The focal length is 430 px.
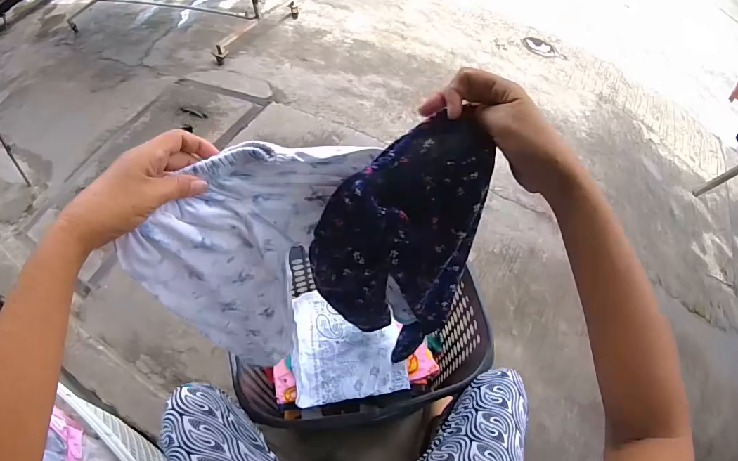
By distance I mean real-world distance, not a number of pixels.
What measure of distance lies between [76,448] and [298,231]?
0.555 metres

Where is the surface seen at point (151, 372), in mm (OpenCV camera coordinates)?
(-570, 369, 995)

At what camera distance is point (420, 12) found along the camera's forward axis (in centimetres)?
218.7

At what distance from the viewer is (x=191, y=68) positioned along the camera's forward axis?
5.919 feet

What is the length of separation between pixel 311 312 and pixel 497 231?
74.3 centimetres

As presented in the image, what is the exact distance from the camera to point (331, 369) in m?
0.799

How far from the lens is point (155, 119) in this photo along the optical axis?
1.609m

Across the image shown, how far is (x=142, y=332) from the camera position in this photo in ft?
3.482

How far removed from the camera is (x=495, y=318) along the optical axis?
1.177 m

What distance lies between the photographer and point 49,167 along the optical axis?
1.375 m

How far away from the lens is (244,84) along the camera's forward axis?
1.675 meters

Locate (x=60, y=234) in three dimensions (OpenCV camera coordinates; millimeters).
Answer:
(-208, -5, 243)

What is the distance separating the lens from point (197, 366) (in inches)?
40.36

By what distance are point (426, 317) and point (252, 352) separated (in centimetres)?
24.5

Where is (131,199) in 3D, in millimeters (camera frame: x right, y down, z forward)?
(-169, -27, 279)

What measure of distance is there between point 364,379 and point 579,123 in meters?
1.571
